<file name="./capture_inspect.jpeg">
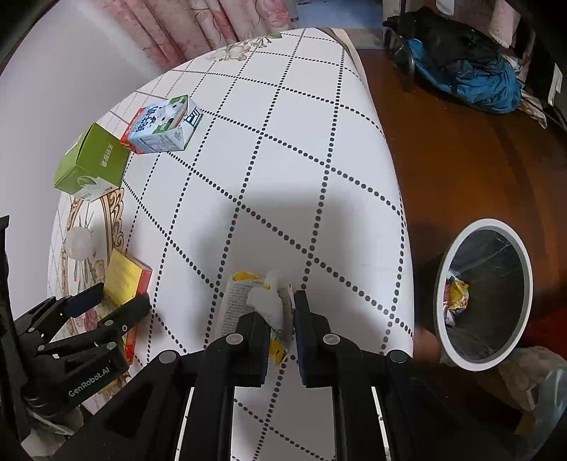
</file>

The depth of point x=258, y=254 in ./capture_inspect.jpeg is 14.0 centimeters.
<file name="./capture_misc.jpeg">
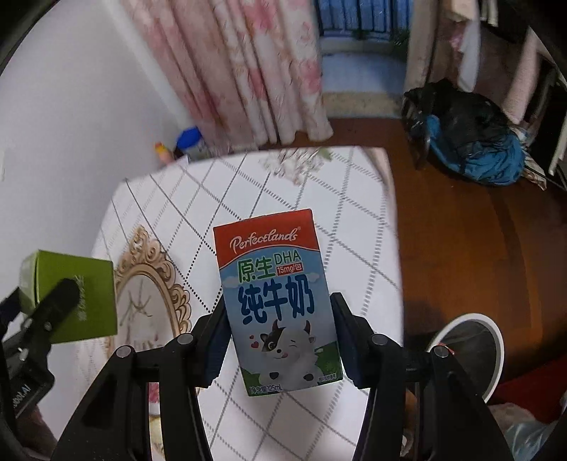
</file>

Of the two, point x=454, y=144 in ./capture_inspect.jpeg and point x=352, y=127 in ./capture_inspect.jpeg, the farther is point x=454, y=144 in ./capture_inspect.jpeg.
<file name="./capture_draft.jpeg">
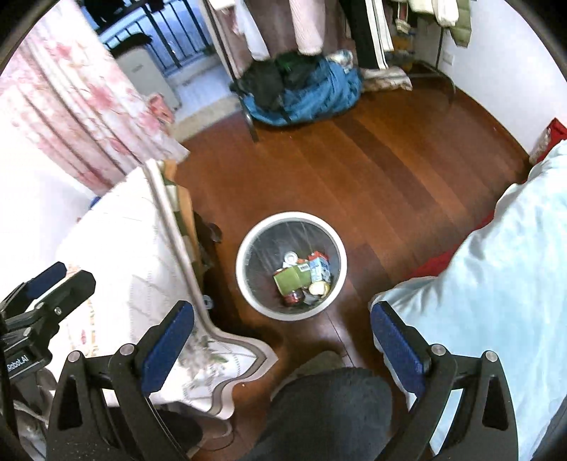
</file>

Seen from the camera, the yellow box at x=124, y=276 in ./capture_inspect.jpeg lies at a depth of 15.5 centimeters.
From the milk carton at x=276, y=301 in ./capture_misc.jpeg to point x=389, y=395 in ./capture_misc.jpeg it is 6.0 centimeters.
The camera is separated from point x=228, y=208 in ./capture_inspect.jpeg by 15.3 centimeters.
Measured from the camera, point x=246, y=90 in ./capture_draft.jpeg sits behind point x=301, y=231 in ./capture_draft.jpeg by 37.1 centimeters.
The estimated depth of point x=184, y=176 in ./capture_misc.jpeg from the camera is 36.3 centimeters.
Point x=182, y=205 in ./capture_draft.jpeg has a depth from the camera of 58.5 centimeters.
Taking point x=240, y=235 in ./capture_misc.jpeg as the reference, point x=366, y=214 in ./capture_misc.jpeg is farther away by 16.6 centimeters.
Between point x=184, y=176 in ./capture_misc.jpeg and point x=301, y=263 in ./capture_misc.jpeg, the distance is 35.2 centimeters.
